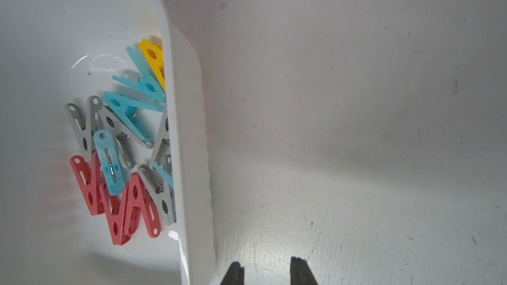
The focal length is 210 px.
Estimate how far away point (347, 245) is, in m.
0.165
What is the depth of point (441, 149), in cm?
15.1
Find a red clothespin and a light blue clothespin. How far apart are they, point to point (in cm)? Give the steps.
Red clothespin: pixel (92, 177), depth ≈ 18.8 cm
Light blue clothespin: pixel (103, 138), depth ≈ 17.9 cm
Offset in the image plane ≈ 3.6 cm
Depth offset = 18.8 - 17.9 = 0.9 cm
Distance = √(offset in the image plane² + depth offset²) = √(3.6² + 0.9²) = 3.7 cm
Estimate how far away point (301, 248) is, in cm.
17.1
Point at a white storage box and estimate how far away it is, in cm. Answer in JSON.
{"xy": [51, 30], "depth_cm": 16.9}
